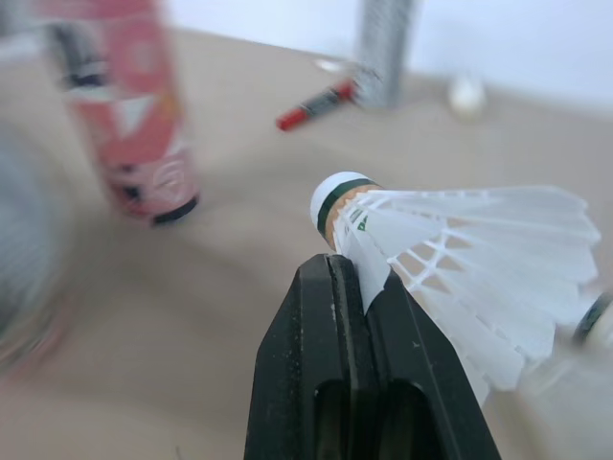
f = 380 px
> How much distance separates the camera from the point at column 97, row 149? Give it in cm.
23.1 centimetres
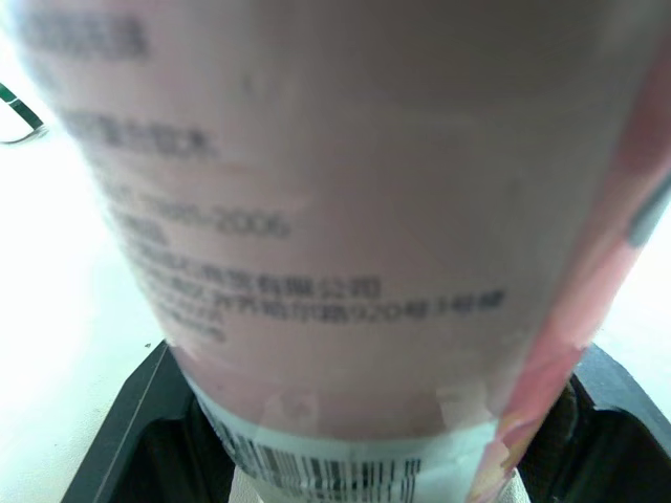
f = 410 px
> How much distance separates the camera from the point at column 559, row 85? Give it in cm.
3.8 centimetres
